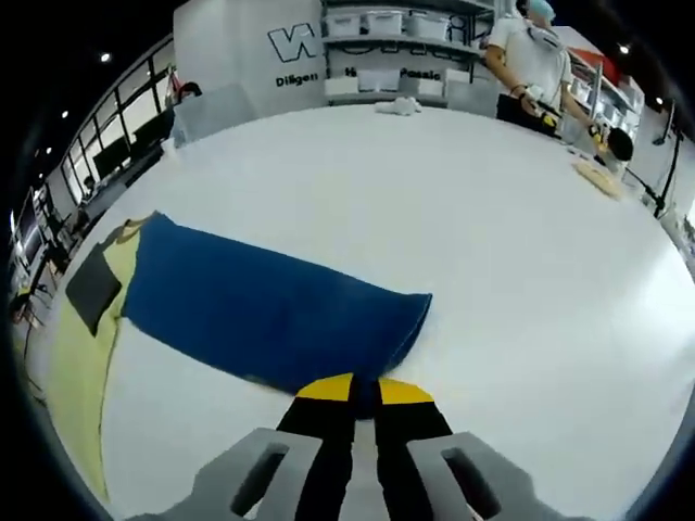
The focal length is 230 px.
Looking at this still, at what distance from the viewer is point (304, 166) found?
1.038 ft

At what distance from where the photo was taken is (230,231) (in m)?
0.22

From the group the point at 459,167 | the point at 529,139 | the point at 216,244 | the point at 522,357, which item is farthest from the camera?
the point at 529,139

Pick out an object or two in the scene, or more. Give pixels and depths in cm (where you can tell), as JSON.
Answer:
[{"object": "blue sleeve", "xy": [261, 309], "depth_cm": 15.4}, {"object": "grey sleeve", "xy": [91, 286]}]

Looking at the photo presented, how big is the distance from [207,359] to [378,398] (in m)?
0.12

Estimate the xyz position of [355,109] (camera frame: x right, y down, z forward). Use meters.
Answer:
(-0.016, -0.577, 0.667)

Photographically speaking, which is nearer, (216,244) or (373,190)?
(216,244)

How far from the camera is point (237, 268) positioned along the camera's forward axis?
18.2cm

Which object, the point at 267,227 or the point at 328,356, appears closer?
the point at 328,356

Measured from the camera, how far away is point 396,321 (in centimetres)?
14.0

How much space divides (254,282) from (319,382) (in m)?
0.11

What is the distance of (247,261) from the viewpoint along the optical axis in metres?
0.19

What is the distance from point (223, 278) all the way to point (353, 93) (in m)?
1.95

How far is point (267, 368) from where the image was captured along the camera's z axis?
125 millimetres

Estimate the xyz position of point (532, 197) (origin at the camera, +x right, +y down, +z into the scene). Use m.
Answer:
(0.255, -0.110, 0.256)

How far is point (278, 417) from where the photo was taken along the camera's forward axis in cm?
10.7

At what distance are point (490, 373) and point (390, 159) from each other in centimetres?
31.4

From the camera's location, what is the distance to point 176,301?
0.16 m
